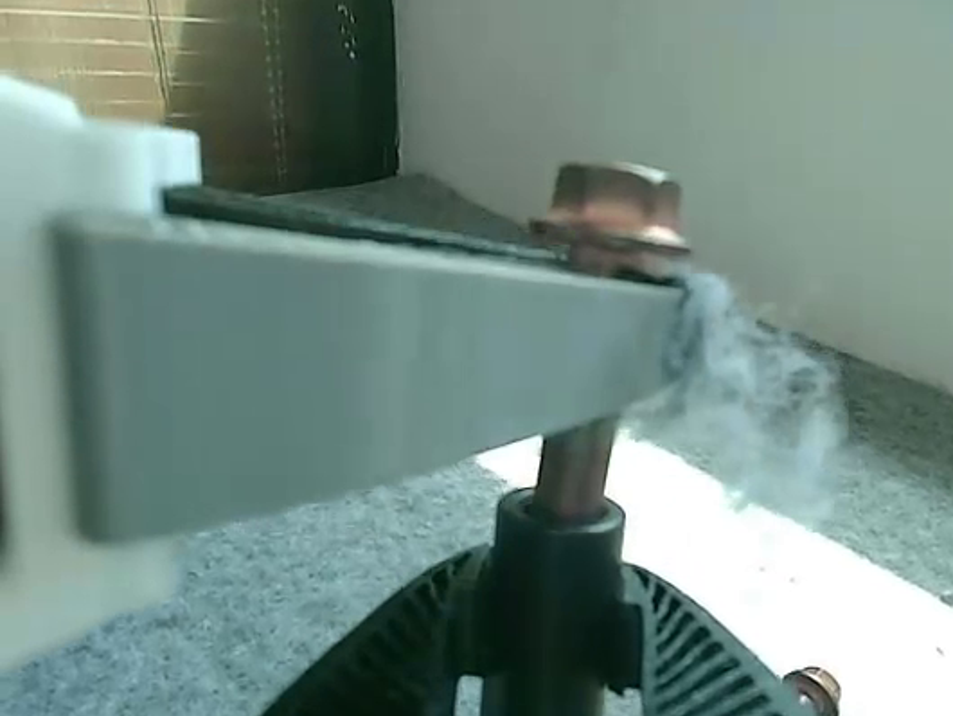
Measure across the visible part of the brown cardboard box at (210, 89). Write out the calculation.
Actual span ≈ 25.8 cm
Edge pixels: (58, 89), (394, 89)
Span in pixels = 394 − 58 = 336 px
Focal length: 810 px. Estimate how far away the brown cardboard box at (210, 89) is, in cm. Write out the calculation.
Distance from the camera = focal length × actual span ÷ span in pixels = 810 × 25.8 ÷ 336 = 62.2 cm
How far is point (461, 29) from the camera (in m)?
0.65
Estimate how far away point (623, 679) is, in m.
0.12
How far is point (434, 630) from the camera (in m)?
0.10
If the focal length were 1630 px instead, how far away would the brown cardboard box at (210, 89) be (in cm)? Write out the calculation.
Distance from the camera = focal length × actual span ÷ span in pixels = 1630 × 25.8 ÷ 336 = 125.2 cm
